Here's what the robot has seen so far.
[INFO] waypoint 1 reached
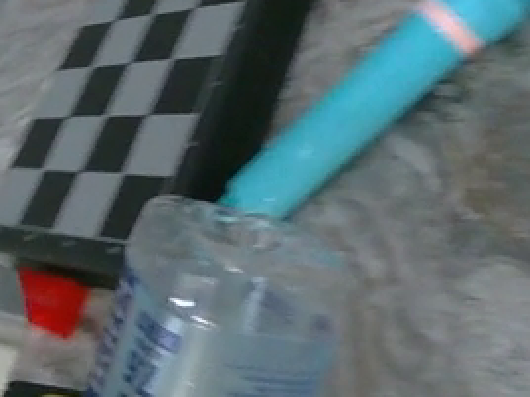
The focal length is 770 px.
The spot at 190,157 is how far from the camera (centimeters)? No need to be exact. about 41 cm
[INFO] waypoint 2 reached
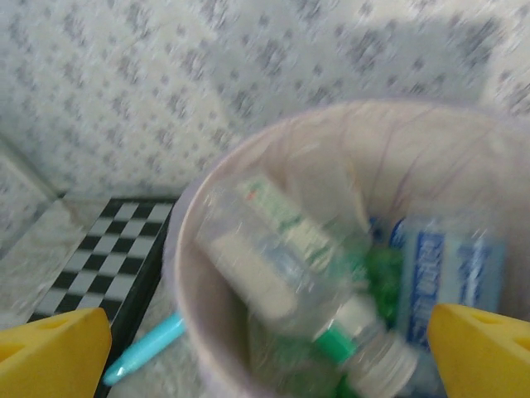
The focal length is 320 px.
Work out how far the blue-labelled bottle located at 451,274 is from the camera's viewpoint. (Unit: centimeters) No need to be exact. about 20 cm
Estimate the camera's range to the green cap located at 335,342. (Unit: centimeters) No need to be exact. about 19 cm
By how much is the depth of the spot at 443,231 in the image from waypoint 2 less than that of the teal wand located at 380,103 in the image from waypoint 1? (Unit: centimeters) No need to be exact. 17 cm
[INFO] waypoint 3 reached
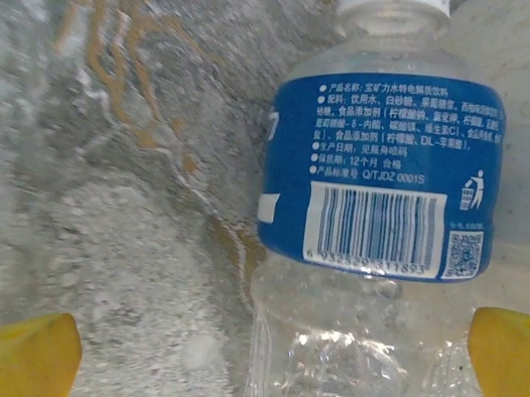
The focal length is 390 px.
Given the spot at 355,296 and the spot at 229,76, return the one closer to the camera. the spot at 355,296
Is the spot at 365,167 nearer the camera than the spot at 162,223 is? yes
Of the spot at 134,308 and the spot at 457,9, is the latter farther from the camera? yes
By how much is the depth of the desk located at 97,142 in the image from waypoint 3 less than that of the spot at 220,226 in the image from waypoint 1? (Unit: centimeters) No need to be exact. 11 cm
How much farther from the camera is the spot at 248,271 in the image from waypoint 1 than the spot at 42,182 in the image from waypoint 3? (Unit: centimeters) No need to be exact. 10 cm
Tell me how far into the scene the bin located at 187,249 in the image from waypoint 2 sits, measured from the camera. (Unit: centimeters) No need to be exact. about 23 cm
